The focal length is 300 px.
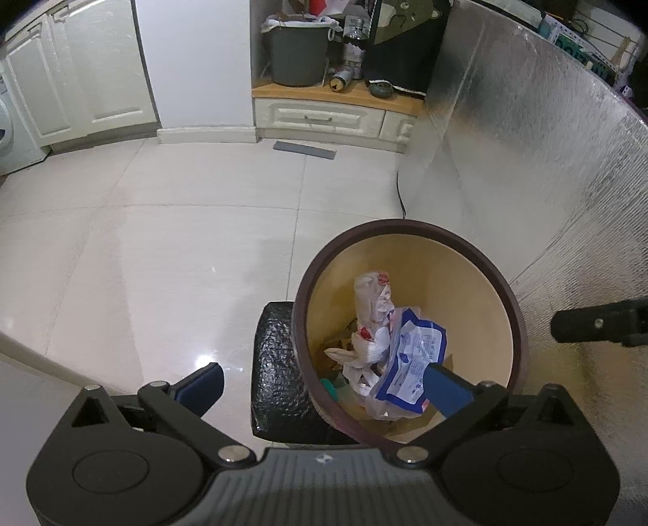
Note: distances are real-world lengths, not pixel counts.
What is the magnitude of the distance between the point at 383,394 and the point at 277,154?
3.382 feet

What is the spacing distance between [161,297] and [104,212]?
0.506m

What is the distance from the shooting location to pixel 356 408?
36.6cm

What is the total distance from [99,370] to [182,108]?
997 millimetres

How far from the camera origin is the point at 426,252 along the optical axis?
34.3 cm

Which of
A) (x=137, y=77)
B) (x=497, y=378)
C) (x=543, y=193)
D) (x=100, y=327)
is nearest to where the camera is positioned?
(x=497, y=378)

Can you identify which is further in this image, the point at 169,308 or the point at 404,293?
the point at 169,308

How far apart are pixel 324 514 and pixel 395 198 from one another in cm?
108.2

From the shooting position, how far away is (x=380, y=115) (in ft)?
3.194

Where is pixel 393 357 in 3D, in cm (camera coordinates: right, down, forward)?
(7.7, 6.8, 32.4)

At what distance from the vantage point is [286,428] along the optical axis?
1.478 ft

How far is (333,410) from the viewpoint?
224 millimetres

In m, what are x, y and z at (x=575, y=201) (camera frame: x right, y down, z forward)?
(0.298, -0.111, 0.252)

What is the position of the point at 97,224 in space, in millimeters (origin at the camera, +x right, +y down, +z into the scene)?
(-840, -262, 869)

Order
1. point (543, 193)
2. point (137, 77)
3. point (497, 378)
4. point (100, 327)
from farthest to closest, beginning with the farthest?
point (137, 77) → point (100, 327) → point (543, 193) → point (497, 378)

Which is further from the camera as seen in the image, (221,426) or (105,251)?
(105,251)

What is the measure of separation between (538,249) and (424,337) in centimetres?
20.2

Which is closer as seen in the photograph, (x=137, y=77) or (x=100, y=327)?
(x=100, y=327)

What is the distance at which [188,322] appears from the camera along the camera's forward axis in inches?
29.72

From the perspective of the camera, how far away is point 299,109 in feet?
3.195

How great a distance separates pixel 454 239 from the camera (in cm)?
31.6

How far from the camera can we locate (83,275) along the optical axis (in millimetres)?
776

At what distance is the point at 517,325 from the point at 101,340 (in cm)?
96.0
